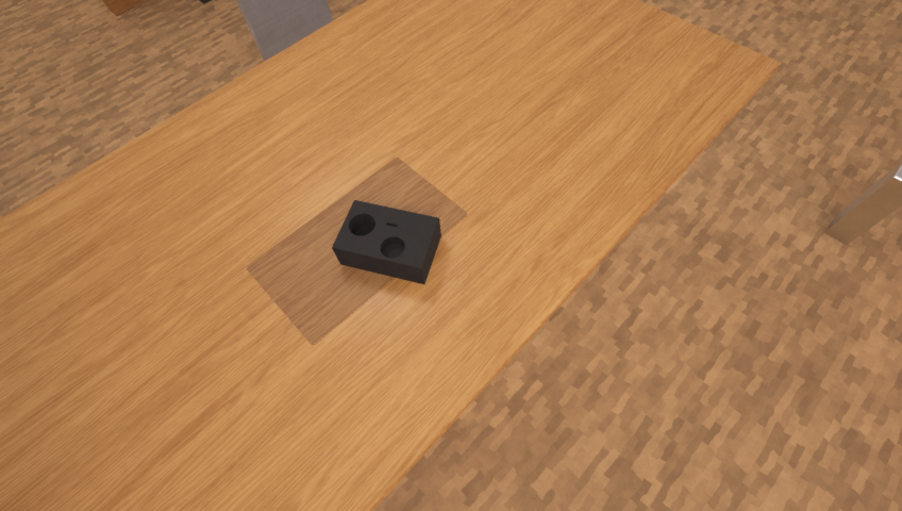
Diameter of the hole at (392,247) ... 0.040 m
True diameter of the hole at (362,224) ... 0.044 m
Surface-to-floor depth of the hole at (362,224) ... 0.035 m
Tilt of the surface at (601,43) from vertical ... 90 degrees
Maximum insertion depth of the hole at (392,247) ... 0.021 m
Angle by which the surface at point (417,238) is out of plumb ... 90 degrees
